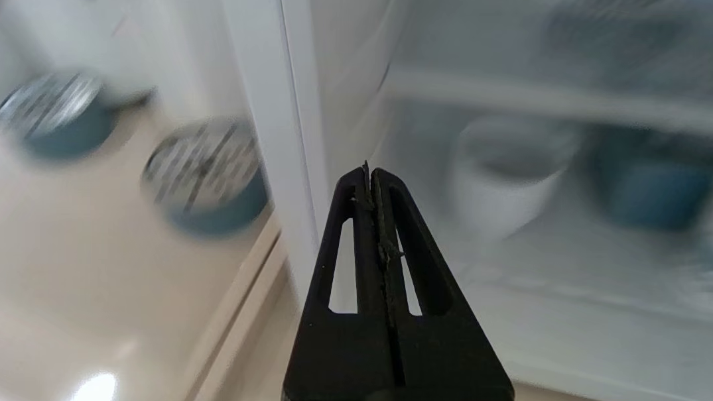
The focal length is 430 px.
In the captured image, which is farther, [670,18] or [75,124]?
[75,124]

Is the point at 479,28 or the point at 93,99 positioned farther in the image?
the point at 93,99

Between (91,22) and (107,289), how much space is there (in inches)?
12.19

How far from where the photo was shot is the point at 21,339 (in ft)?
1.17

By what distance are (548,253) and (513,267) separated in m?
0.03

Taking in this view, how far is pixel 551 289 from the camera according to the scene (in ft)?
1.01

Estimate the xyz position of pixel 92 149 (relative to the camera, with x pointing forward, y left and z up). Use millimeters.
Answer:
(511, 324, 63)

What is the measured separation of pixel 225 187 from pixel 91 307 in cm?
16.1

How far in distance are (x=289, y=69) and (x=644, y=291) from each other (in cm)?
28.5

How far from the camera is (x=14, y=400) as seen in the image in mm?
324

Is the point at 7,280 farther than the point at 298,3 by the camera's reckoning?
Yes

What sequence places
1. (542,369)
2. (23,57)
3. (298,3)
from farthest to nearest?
(23,57), (542,369), (298,3)

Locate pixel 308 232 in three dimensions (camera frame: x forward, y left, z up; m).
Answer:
(0.236, 0.027, -0.018)

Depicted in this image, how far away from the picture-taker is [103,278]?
1.290 ft

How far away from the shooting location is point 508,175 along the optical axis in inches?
11.50

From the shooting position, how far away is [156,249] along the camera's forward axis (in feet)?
1.35

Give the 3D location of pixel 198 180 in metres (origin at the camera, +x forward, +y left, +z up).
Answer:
(0.405, 0.151, 0.019)

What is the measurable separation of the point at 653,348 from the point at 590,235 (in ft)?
0.28

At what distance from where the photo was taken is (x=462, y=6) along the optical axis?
0.33 meters

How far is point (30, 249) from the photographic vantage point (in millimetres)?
420

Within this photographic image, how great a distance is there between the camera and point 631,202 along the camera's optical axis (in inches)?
12.40

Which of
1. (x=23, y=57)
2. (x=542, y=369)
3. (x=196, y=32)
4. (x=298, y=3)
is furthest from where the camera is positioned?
(x=23, y=57)

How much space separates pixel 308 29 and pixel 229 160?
287mm
